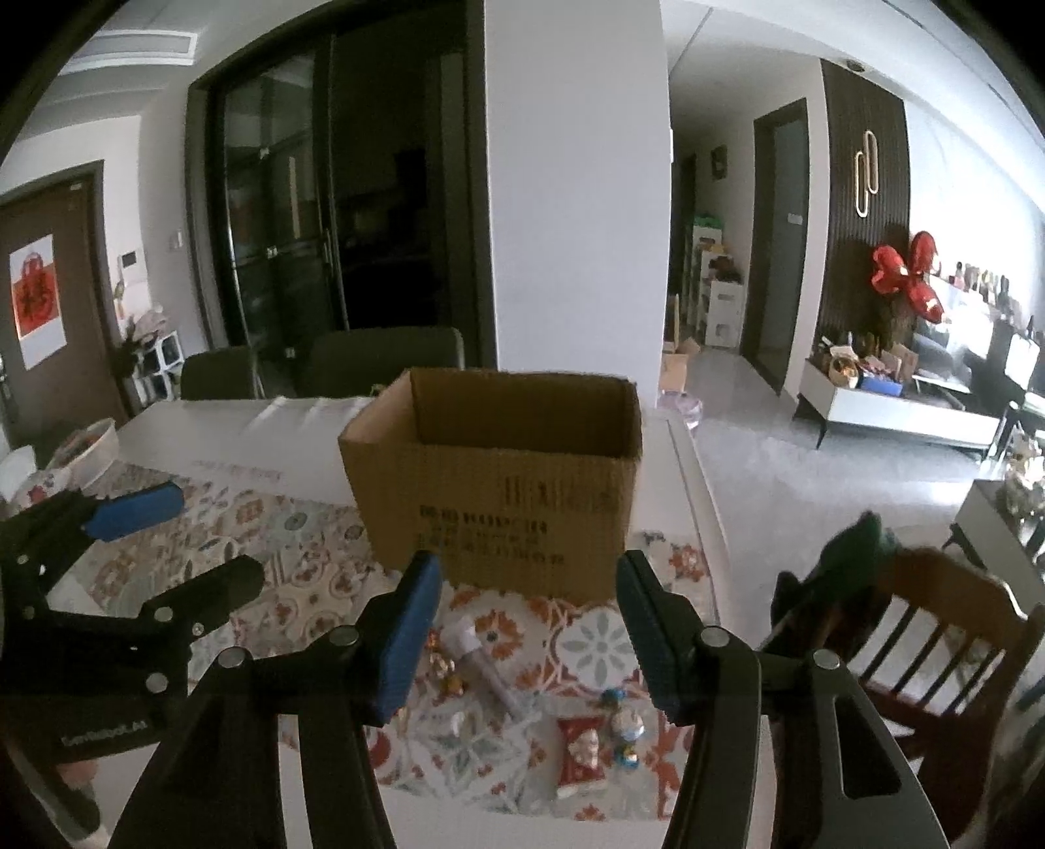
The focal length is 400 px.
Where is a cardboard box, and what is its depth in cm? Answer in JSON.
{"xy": [509, 475], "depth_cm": 27.4}
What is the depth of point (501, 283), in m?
1.304
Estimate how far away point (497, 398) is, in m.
0.406
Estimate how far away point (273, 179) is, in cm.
121.9
